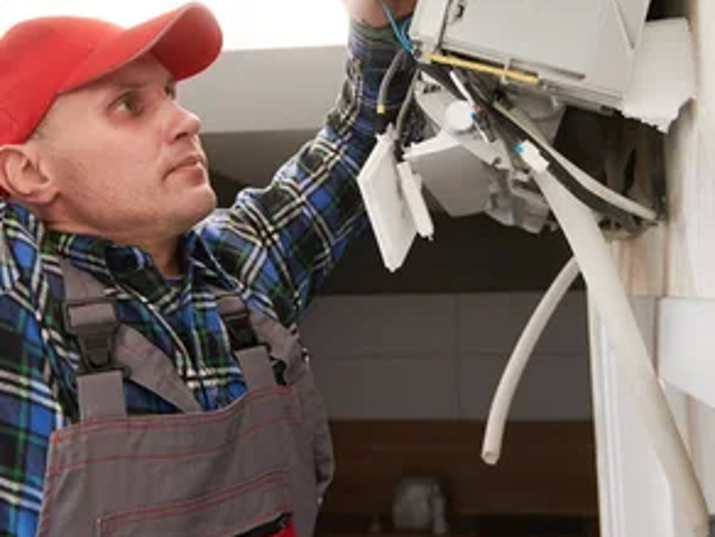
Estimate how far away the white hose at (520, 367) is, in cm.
116.2
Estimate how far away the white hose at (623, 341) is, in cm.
93.7
